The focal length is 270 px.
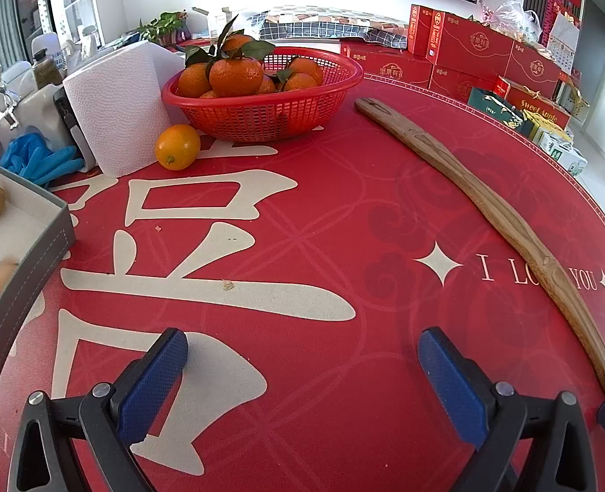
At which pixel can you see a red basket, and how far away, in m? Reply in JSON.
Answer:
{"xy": [264, 114], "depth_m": 0.165}

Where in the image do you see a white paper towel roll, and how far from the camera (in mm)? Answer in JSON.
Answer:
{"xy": [117, 105], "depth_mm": 145}

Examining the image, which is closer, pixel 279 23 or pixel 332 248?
pixel 332 248

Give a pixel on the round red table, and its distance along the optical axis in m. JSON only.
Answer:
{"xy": [353, 395], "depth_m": 0.098}

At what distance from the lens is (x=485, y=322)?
0.114 m

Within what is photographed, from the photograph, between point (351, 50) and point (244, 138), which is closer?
point (244, 138)

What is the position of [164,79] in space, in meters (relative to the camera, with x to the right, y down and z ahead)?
(-0.118, -0.143, 0.180)

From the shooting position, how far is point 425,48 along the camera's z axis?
998mm

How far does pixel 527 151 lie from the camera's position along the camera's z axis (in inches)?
9.08

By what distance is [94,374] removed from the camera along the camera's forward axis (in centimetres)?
9.6

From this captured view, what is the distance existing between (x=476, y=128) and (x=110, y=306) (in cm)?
36.6

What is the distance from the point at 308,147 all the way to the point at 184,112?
0.331 feet

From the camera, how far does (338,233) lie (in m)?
0.148

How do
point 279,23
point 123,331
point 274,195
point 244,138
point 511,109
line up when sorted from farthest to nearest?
point 279,23, point 511,109, point 244,138, point 274,195, point 123,331

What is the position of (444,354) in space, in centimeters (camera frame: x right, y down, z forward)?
(5.1, 3.9, 8.3)

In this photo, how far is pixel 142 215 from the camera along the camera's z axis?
159 mm

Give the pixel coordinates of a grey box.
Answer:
(37, 261)

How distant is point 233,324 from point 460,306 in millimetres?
112

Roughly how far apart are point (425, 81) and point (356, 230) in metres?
1.302

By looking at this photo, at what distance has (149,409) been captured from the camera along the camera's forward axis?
6.9 cm

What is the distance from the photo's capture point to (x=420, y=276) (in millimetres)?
131
